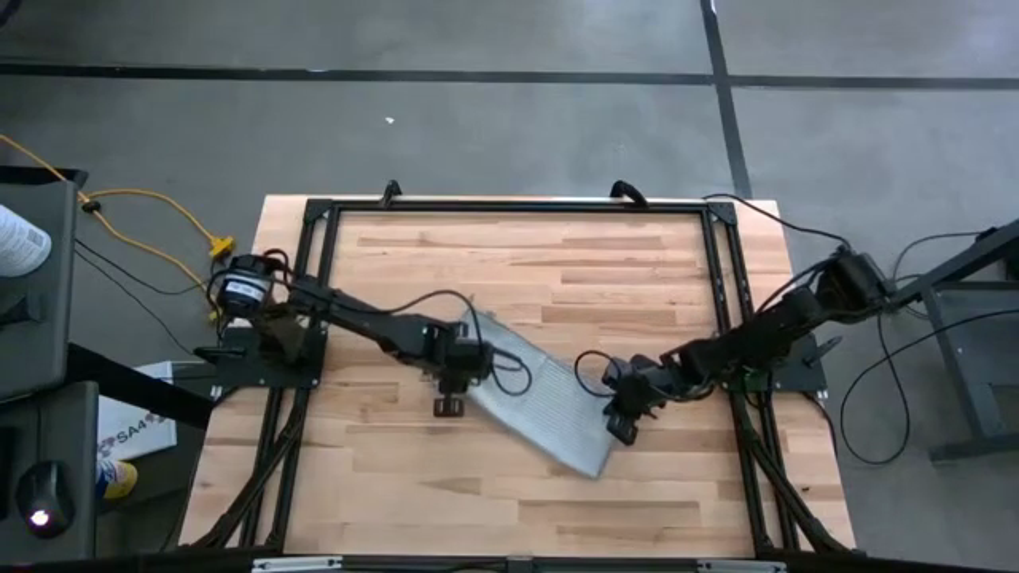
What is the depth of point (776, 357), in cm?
88.9
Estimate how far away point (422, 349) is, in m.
0.797
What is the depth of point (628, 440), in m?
0.881
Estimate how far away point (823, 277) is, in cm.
72.8
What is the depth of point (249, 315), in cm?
67.9
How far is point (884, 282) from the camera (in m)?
0.675
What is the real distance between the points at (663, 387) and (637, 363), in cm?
16.6
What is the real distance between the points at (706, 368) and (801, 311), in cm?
16.9
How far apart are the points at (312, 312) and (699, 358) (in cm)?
58.6
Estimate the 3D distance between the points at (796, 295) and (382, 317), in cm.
59.1
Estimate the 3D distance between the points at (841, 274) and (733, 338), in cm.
16.8
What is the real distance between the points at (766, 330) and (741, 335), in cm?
3.9
